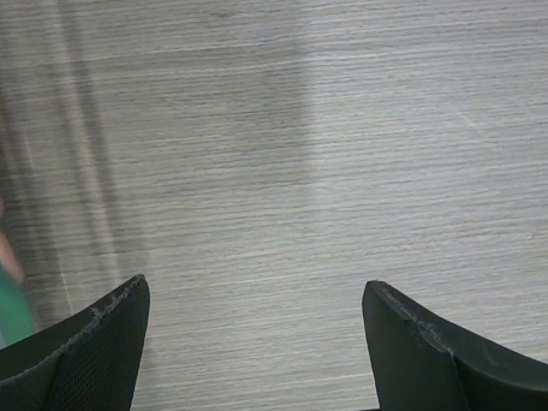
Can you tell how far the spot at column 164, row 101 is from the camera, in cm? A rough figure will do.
Approximately 24 cm.

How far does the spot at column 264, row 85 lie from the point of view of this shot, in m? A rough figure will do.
Approximately 0.24 m.

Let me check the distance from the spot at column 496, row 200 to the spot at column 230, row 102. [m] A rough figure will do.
Approximately 0.16 m.

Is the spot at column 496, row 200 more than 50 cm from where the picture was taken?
No.

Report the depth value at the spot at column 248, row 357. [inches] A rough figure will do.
Approximately 11 in.

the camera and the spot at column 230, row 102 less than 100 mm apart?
No.

